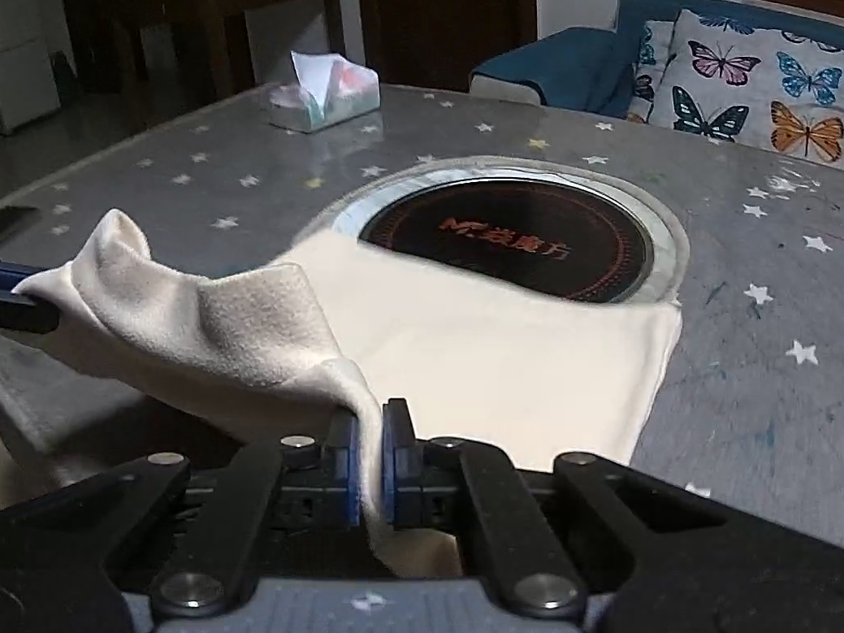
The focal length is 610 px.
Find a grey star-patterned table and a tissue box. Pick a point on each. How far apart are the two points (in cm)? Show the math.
Grey star-patterned table: pixel (815, 356), depth ≈ 30.5 cm
Tissue box: pixel (323, 96), depth ≈ 72.8 cm
Gap across the image ≈ 43.4 cm
Depth gap = 72.8 - 30.5 = 42.3 cm
Distance = √(gap across the image² + depth gap²) = √(43.4² + 42.3²) = 60.6 cm
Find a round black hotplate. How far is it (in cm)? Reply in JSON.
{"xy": [509, 246], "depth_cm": 46.9}
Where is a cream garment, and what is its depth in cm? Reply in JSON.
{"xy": [499, 348], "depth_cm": 35.3}
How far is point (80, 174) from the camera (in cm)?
72.4
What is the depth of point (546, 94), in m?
1.400
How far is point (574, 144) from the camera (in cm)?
63.2
